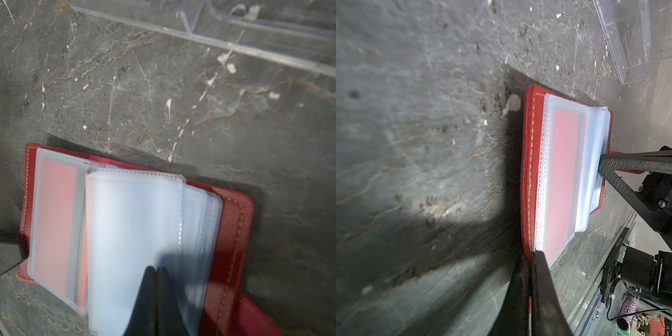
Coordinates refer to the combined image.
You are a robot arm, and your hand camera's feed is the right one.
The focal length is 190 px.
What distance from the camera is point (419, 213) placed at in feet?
0.220

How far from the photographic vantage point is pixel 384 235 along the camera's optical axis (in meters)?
0.061

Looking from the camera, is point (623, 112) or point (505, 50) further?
point (623, 112)

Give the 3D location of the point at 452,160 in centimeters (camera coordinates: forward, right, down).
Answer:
(7.2, -1.8, -0.3)

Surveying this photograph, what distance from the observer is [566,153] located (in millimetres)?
107

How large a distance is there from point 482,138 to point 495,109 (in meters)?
0.013

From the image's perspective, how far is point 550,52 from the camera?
0.101 meters

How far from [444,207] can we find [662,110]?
721 millimetres

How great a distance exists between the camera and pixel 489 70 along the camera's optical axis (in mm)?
75

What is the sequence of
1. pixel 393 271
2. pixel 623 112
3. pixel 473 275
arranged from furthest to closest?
pixel 623 112, pixel 473 275, pixel 393 271

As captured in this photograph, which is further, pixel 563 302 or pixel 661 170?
pixel 563 302

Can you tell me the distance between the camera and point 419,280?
7.2 centimetres

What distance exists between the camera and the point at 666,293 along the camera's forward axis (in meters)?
0.285

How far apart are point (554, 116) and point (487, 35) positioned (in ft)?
0.144

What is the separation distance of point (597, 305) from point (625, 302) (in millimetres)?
436

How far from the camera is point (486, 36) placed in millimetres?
72

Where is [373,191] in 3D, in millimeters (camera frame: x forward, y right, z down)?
(57, -35, 6)

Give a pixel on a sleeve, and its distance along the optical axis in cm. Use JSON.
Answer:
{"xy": [563, 180], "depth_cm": 10.9}
